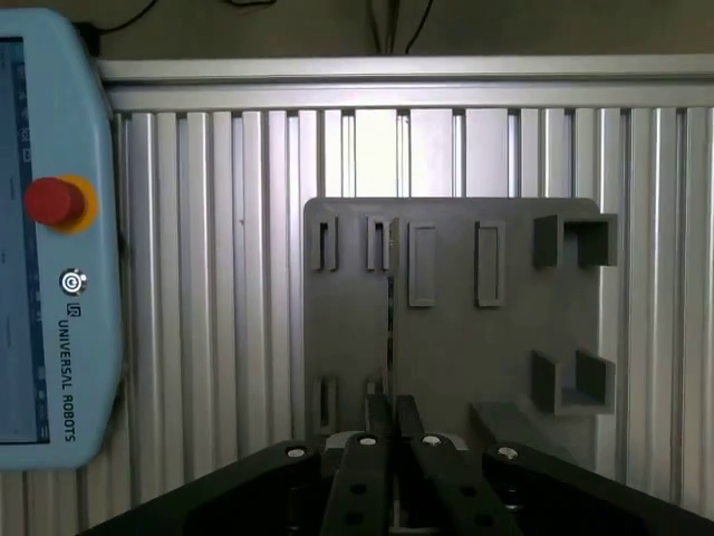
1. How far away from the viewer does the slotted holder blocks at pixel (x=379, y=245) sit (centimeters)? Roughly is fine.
29 centimeters
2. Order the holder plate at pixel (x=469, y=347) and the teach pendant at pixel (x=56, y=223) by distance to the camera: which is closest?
The teach pendant
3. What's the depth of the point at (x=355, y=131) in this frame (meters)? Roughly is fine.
0.31 meters
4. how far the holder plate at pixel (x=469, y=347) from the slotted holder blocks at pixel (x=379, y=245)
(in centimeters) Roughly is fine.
10 centimeters
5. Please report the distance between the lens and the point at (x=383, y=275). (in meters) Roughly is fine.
0.31 meters
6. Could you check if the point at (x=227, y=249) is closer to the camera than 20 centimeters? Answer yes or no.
No
